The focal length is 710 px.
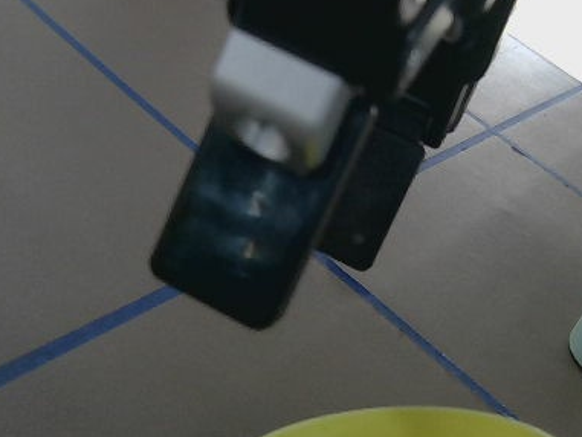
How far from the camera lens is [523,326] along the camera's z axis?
1.813 feet

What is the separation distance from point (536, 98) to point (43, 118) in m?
0.70

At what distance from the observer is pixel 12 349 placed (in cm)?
37.5

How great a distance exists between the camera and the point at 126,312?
1.380 ft

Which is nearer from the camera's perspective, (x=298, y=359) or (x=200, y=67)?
(x=298, y=359)

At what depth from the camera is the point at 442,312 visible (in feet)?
1.73

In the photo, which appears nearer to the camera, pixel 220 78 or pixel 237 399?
pixel 220 78

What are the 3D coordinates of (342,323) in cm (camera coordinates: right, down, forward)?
(3.5, 7.1, 47.9)

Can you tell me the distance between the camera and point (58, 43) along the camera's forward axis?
619 mm

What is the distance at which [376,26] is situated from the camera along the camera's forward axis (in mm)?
82

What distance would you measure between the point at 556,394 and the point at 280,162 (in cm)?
47.1

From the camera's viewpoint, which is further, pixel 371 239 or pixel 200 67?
pixel 200 67

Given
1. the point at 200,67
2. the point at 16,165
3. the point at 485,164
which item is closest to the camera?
the point at 16,165

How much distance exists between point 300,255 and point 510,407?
42.0cm

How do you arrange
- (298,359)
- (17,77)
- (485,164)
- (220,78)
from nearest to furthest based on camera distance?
(220,78), (298,359), (17,77), (485,164)

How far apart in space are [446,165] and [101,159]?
35.7cm

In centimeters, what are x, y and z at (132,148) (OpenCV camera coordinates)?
(-11.8, -5.2, 54.4)

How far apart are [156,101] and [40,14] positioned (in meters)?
0.14

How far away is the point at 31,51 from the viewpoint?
59.5 cm

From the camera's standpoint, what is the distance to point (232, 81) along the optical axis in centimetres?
9.0

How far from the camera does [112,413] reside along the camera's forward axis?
366mm

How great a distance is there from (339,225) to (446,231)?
0.47 meters

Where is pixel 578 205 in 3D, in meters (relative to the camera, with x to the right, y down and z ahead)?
(0.320, -0.015, 0.770)
